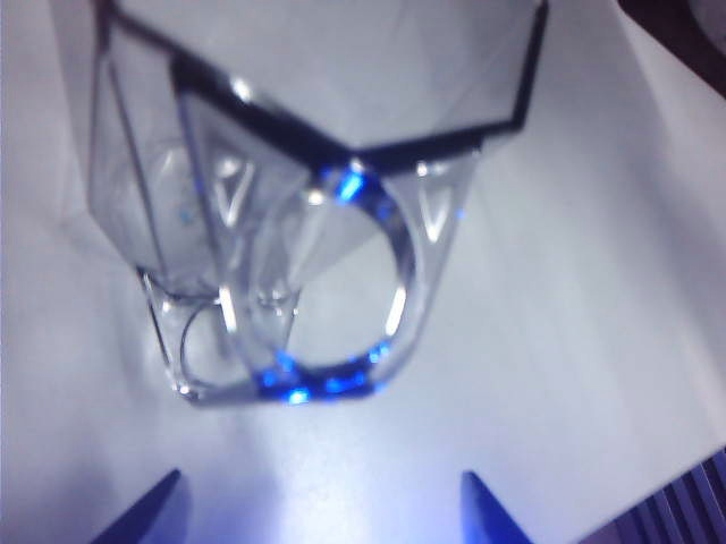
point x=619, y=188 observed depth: 0.261 m
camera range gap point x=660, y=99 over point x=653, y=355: 0.075 m
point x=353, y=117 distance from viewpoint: 0.203 m
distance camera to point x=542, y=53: 0.271 m
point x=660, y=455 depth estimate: 0.213 m
